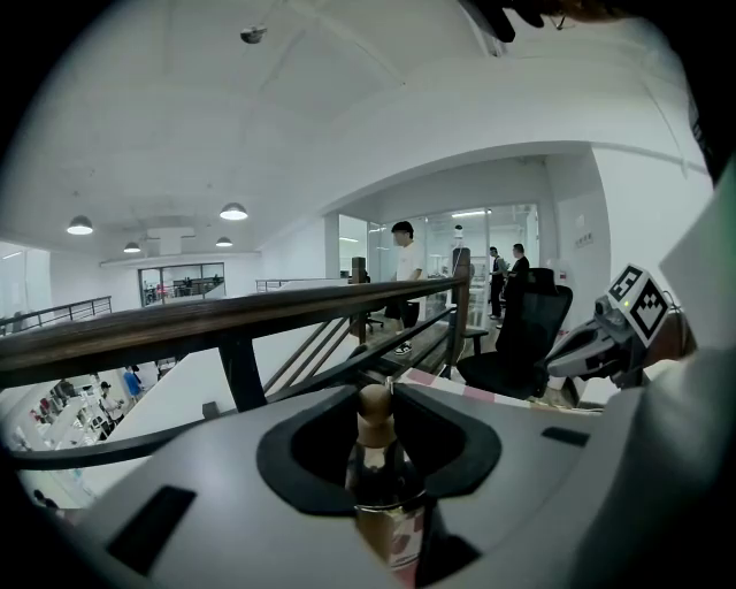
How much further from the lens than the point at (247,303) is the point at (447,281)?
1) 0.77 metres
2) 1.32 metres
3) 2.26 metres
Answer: 1
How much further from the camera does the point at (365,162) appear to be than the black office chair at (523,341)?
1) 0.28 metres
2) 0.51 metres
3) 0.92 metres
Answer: 3
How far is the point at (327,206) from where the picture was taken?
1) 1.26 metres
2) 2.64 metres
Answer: 2
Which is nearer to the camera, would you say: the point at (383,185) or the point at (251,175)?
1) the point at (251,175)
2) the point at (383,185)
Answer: 2
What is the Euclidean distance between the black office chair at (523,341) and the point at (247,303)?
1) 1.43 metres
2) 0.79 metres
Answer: 1
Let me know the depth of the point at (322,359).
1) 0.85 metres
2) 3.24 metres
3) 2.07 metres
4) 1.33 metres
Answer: 3
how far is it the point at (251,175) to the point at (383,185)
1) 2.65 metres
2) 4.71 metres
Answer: 1
